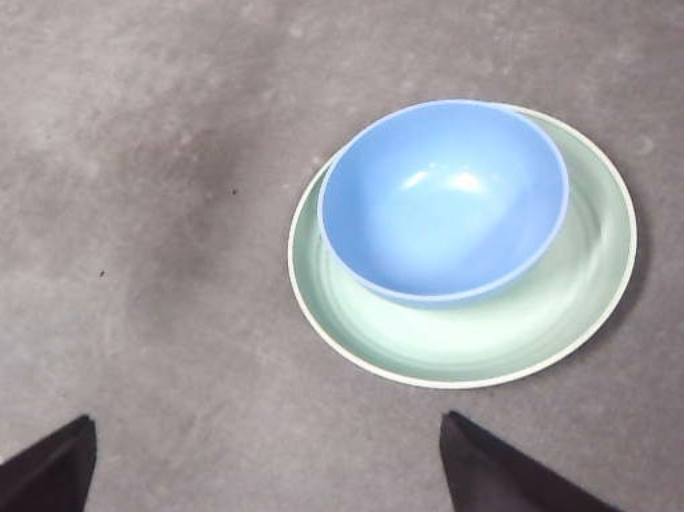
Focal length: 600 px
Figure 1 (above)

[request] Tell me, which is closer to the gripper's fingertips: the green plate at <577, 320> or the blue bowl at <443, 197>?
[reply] green plate
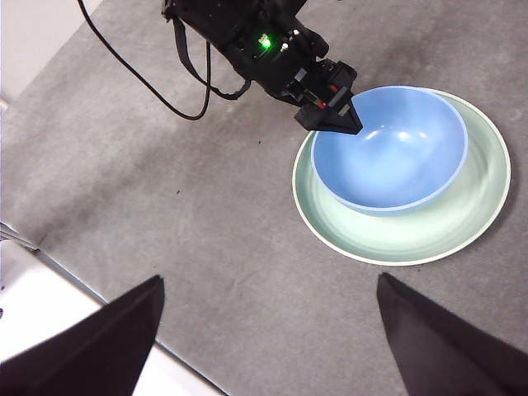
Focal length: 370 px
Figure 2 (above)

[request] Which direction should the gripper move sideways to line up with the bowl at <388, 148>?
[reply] right
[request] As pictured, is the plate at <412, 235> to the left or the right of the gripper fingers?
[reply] right
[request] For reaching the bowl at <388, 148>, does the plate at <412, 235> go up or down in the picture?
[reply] up
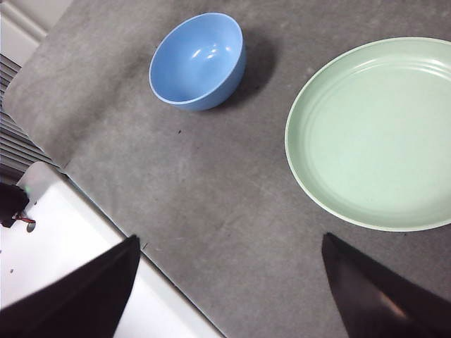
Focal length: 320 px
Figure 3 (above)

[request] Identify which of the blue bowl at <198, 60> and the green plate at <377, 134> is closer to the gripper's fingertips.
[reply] green plate
